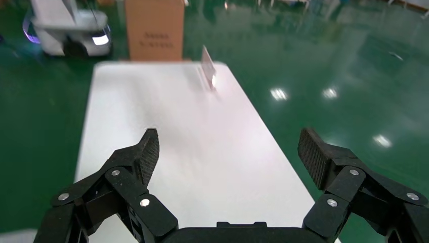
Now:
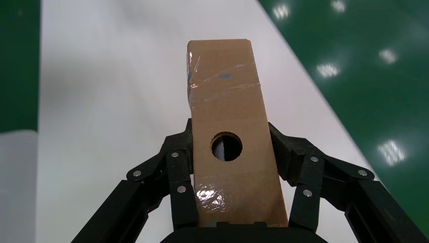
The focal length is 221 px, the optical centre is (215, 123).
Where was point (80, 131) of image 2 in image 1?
out of view
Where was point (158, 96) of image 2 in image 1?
[181, 215]
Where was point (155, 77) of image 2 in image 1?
[179, 194]
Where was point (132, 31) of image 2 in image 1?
[160, 146]
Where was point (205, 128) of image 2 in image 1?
out of view
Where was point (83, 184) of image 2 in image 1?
out of view
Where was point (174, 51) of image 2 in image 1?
[197, 166]
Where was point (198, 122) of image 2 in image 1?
out of view
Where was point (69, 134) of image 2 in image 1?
out of view
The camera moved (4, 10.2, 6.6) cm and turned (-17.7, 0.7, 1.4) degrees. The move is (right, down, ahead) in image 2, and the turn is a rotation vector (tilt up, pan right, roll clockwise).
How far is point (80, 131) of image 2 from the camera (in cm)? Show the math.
Same point in image 1: out of view, so can't triangulate
Depth by eye ≈ 40.3 cm
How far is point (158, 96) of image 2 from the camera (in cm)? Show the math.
Same point in image 1: (181, 215)
Lens distortion: small
Corrected for the turn = (181, 215) rotated by (17.7, -0.7, -1.4) degrees = (182, 143)
Shift in y = 143 - 96 = 47 px
Pixels from centre = 143 - 123 = 20 px
Depth = (focal length × move down - pixels from centre × move ahead) / shift = (221 × 10.2 - 20 × 6.6) / 47 = (2254.2 - 132) / 47 = 2122.2 / 47 = 45.2 cm
